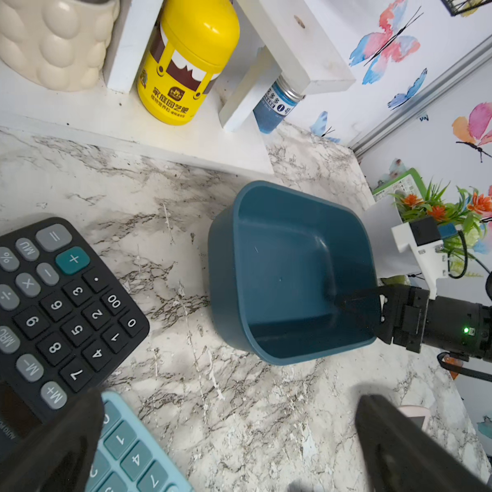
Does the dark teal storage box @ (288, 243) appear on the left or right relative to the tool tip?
right
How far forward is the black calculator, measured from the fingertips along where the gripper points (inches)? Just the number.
3.1
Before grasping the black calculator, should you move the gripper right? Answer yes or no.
no
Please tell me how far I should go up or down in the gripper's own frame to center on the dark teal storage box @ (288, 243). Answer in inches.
2.9 down
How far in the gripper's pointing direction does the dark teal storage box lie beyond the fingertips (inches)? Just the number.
10.9
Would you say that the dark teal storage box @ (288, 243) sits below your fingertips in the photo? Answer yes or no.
no
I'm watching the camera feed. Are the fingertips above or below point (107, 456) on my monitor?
above
